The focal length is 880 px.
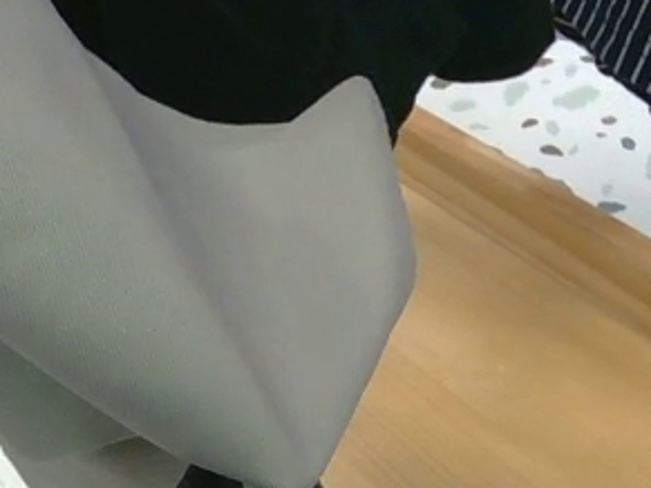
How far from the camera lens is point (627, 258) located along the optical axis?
1.344ft

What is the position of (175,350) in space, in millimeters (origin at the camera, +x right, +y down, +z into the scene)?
(-18, 13, 104)

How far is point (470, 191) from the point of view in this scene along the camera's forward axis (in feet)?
1.53

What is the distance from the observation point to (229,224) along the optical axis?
12.3 cm

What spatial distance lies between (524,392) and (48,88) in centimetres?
34.5

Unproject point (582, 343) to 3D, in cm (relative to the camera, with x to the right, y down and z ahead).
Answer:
(12.3, 4.8, 42.8)

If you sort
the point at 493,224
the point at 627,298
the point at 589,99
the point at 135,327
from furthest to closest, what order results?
the point at 589,99, the point at 493,224, the point at 627,298, the point at 135,327

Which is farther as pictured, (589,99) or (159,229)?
(589,99)

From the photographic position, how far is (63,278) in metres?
0.10

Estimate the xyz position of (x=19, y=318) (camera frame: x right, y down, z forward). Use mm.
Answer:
(-36, 9, 102)

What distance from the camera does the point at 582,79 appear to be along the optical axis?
551 mm

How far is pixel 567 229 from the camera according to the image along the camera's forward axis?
429 millimetres

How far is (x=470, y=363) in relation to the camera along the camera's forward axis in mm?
429

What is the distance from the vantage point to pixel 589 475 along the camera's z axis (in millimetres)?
385

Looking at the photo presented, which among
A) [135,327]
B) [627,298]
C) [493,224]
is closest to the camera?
[135,327]

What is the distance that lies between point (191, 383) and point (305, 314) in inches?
1.00

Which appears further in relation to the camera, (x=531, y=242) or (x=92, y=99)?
(x=531, y=242)

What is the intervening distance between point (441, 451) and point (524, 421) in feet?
0.13

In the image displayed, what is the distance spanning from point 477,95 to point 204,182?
451 millimetres

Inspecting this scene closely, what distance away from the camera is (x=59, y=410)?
0.407 feet

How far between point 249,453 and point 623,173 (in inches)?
17.10

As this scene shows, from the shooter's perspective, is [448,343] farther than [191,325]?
Yes

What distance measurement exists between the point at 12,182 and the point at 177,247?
21 mm
